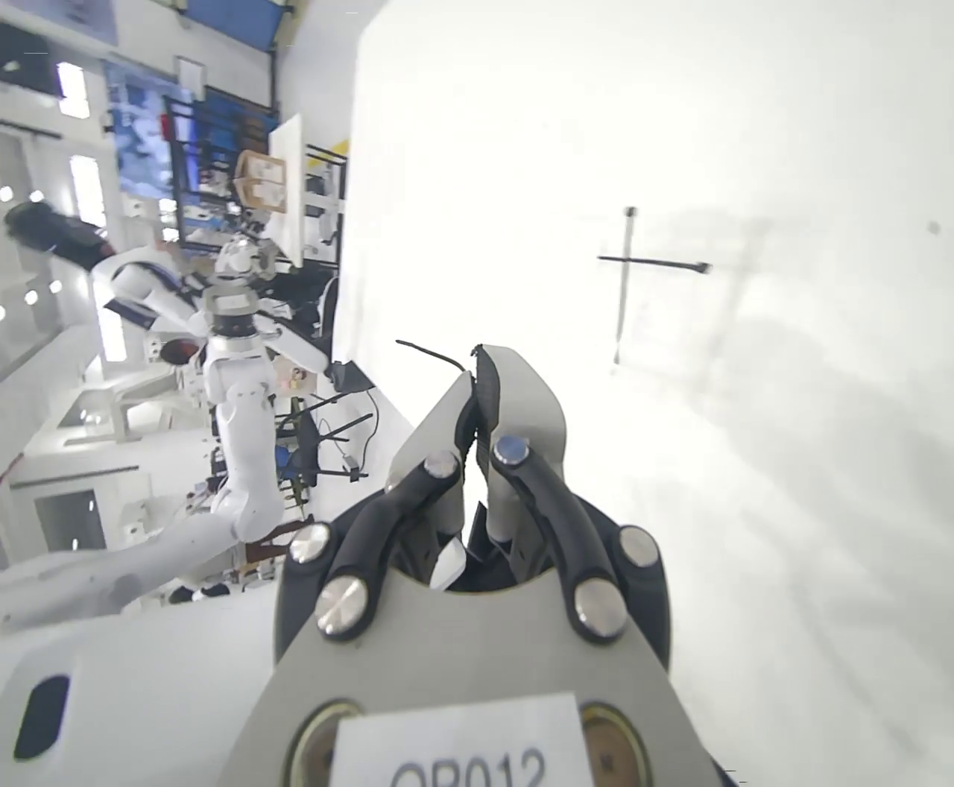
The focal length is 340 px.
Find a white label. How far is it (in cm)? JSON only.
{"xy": [528, 741], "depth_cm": 4.3}
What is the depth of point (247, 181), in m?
1.485
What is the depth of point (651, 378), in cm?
22.0
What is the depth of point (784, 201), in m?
0.165
